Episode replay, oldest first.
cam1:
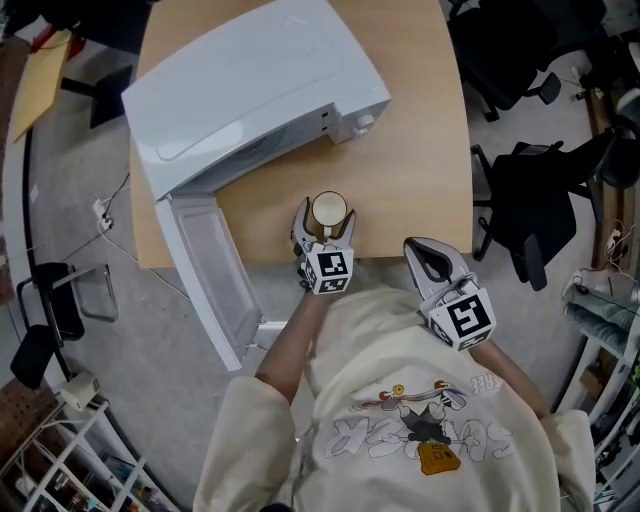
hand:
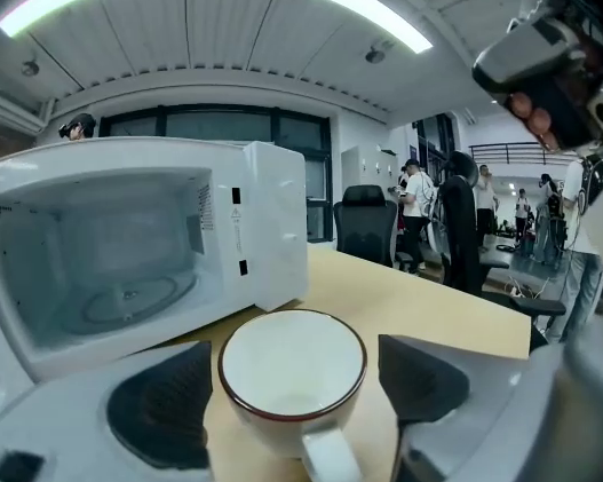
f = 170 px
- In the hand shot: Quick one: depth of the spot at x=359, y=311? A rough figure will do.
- 26 cm
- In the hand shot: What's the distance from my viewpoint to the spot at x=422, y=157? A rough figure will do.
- 387 cm
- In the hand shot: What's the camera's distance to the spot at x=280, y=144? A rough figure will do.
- 252 cm
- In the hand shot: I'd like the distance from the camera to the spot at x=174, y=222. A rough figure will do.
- 34 cm
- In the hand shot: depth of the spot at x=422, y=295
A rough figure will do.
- 30 cm
